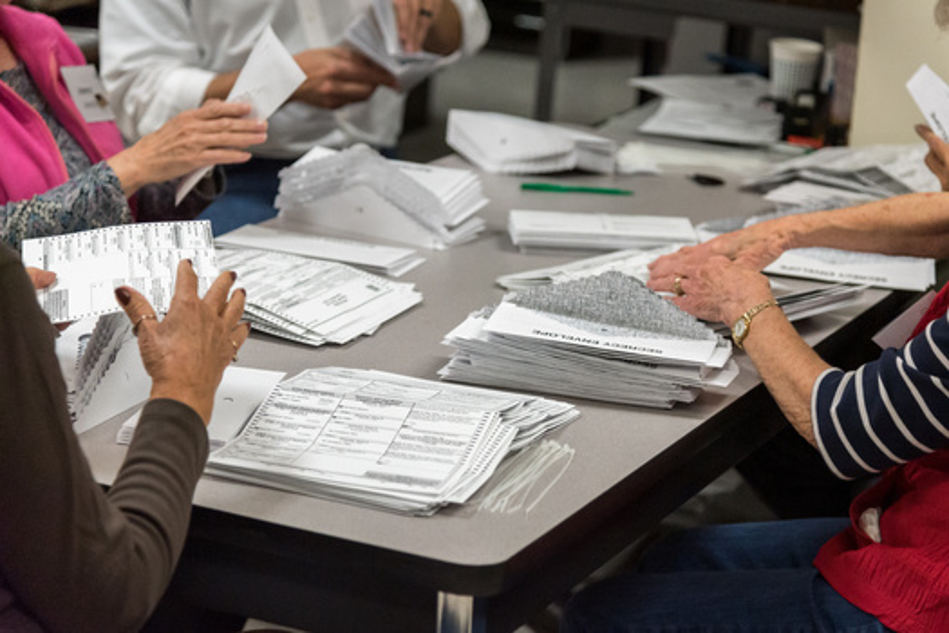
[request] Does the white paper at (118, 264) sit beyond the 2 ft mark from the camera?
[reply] yes
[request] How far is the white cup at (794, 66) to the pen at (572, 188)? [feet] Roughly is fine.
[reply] 2
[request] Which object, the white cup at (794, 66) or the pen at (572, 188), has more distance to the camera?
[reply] white cup
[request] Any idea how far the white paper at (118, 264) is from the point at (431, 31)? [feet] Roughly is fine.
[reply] 4
